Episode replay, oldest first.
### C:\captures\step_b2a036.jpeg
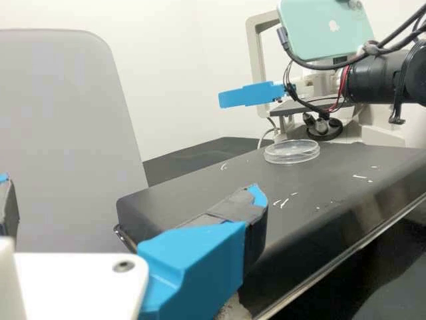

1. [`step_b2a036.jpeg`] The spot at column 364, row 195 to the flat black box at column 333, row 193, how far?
1.2 inches
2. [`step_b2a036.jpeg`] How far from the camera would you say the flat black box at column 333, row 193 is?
12.6 inches
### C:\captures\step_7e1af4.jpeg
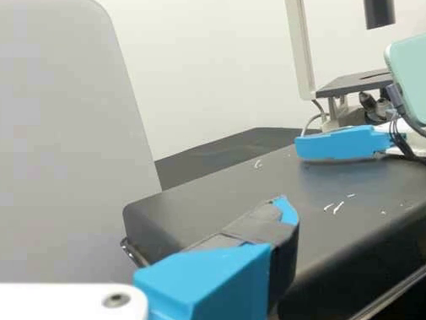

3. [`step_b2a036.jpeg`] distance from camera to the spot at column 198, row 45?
53.7 inches
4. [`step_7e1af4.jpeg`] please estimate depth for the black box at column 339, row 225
10.9 inches
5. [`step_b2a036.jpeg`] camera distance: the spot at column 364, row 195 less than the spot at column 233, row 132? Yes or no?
yes
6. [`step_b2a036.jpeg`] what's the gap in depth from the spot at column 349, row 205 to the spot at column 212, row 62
41.8 inches
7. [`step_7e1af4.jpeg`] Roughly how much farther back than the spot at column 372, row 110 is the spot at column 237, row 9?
27.1 inches
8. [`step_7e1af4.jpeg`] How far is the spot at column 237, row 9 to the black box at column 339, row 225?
47.1 inches
